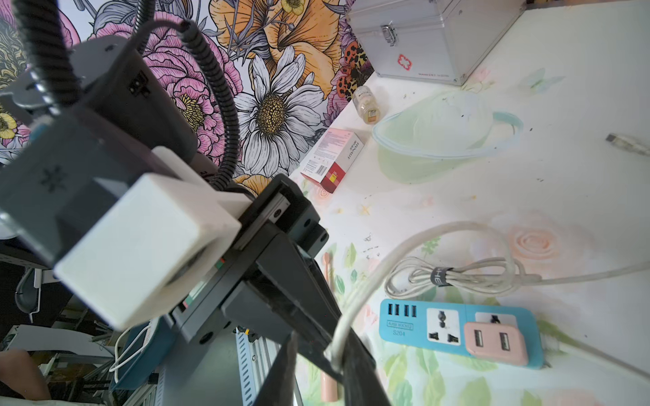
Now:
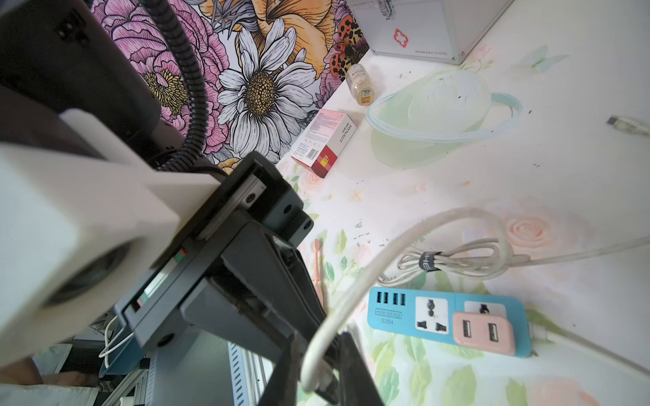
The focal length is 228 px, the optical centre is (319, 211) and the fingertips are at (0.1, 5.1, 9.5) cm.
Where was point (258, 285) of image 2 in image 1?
[287, 286]
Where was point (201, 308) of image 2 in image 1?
[240, 307]
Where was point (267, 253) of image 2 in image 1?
[295, 259]
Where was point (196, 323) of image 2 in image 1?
[234, 321]
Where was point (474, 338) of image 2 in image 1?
[486, 347]
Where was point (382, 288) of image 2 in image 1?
[392, 300]
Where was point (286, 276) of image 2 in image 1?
[311, 279]
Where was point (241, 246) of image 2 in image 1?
[273, 253]
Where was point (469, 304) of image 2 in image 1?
[480, 315]
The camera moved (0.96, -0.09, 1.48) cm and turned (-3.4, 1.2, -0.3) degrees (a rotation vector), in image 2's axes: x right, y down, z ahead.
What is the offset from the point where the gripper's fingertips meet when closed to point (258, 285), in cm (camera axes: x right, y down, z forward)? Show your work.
Match in image 1: (287, 286)
Lens distortion: small
With the camera's turn undone = (287, 286) rotated by (3.4, -1.2, 0.3) degrees = (282, 271)
Disparity in x = 282 − 258 = 24 px
Pixels from centre = 282 − 319 = -37 px
Depth = (focal length × move right − pixels from centre × move ahead) / disparity = (228 × 0.96 − (-37) × 1.48) / 24 = (218.88 − (-54.76)) / 24 = 273.64 / 24 = 11.4 cm
Right of the camera ≈ -3.1 cm
Down from the camera ≈ 3.4 cm
From the fingertips = (right, down, depth) − fingertips = (-3.1, 3.4, 11.4) − (0.1, 5.1, 9.5) = (-3.2, -1.7, 1.9) cm
Would closing now pinch that exact spot? no
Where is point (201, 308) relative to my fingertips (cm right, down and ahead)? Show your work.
Match in image 1: (240, 307)
Lens distortion: small
With the camera's turn undone = (240, 307) rotated by (3.4, -1.2, 0.3) degrees = (236, 292)
Disparity in x = 236 − 201 = 35 px
Pixels from centre = 236 − 319 = -83 px
Depth = (focal length × move right − pixels from centre × move ahead) / disparity = (228 × 0.96 − (-83) × 1.48) / 35 = (218.88 − (-122.84)) / 35 = 341.72 / 35 = 9.8 cm
Right of the camera ≈ -5.0 cm
Down from the camera ≈ 3.9 cm
From the fingertips = (right, down, depth) − fingertips = (-5.0, 3.9, 9.8) − (0.1, 5.1, 9.5) = (-5.1, -1.2, 0.3) cm
Would closing now pinch that exact spot? no
